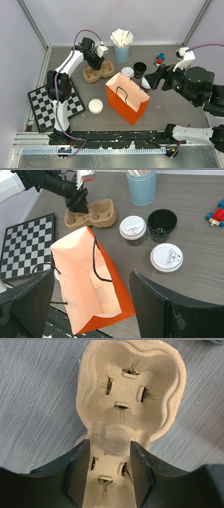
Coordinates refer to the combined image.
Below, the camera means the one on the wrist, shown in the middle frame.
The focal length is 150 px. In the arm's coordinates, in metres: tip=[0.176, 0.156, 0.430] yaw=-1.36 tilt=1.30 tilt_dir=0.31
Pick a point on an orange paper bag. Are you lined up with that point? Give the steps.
Orange paper bag: pixel (81, 261)
Where the gripper would land, going straight down: (120, 297)
Gap right in the picture ≈ -0.129 m
Gap up in the picture ≈ 0.131 m
Picture right, in the arm's axes = (cos(yaw), sin(yaw)) = (cos(-1.36), sin(-1.36)) = (0.209, -0.978)
Picture up, in the arm's axes = (-sin(yaw), cos(yaw)) = (0.978, 0.209)
Move = gap right * picture right + gap up * picture up = -0.129 * (0.209, -0.978) + 0.131 * (0.978, 0.209) = (0.101, 0.154) m
Goal = tip + move = (0.176, 0.156) + (0.101, 0.154) = (0.277, 0.310) m
Length of the move = sqrt(0.101^2 + 0.154^2) = 0.184 m
Lined up (within 0.02 m)? 0.184 >= 0.02, so no
